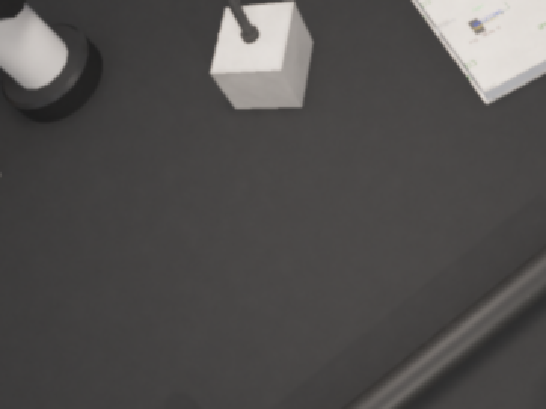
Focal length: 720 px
Query: Which is the closer of the two, the spot at pixel (9, 36) or the spot at pixel (486, 340)?
Result: The spot at pixel (486, 340).
Query: Please report the distance between the lens and the spot at pixel (14, 77). Roughly is fine.
Result: Roughly 0.67 metres.
Query: What's the z-distance of the spot at pixel (302, 64) from the camera? Roughly is fine.
Result: Roughly 0.61 metres.
Query: hey which is further back, the spot at pixel (518, 29) or the spot at pixel (213, 119)
Result: The spot at pixel (213, 119).
Query: I want to know how far the spot at pixel (290, 103) is from the camera. Roughly is fine.
Result: Roughly 0.61 metres.
